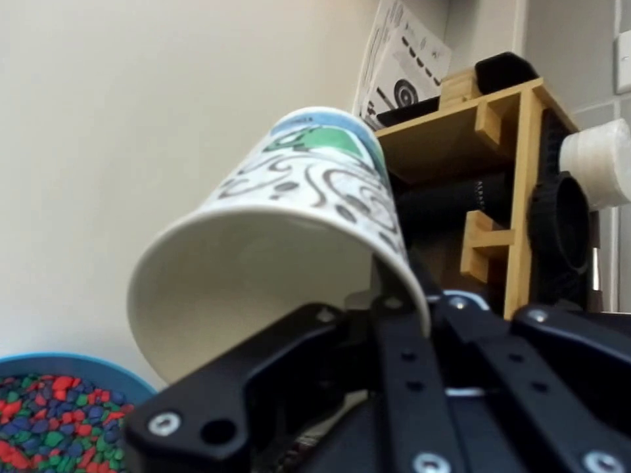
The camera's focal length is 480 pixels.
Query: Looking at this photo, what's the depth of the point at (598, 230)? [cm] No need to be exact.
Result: 41 cm
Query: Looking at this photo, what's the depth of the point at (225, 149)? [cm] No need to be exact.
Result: 40 cm
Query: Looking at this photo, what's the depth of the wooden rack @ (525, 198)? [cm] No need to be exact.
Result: 34 cm
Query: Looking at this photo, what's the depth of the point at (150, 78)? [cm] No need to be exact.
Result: 36 cm
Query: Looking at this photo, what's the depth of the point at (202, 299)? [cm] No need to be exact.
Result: 18 cm
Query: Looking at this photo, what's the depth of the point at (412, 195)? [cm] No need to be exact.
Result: 47 cm
